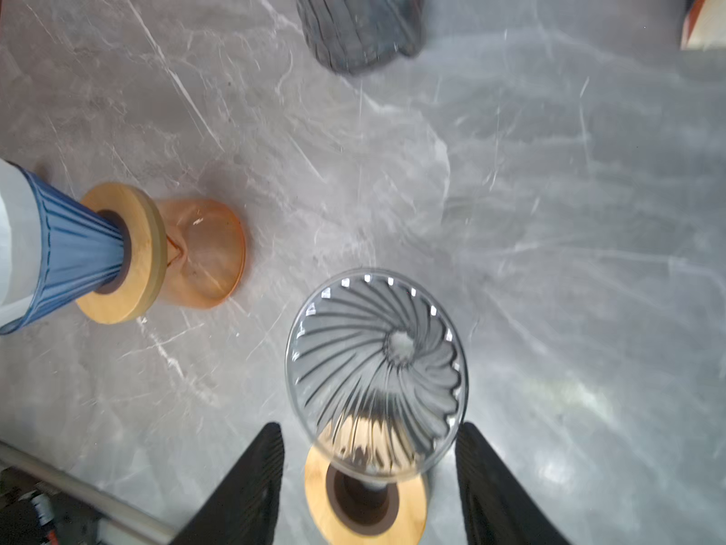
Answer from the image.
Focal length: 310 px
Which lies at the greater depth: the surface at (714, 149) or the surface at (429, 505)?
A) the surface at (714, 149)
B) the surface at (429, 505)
B
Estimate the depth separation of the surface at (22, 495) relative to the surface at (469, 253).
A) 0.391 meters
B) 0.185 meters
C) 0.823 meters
B
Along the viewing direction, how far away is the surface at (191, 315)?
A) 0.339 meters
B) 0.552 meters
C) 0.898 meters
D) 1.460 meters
A
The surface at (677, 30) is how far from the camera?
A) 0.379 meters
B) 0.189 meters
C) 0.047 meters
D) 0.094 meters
B
